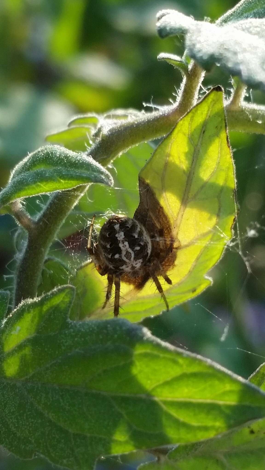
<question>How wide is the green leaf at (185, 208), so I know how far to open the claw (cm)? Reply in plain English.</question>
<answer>Best guess: 1.5 centimetres.</answer>
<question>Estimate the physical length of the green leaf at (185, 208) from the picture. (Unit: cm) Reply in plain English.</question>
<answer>Maybe 3.5 centimetres.</answer>
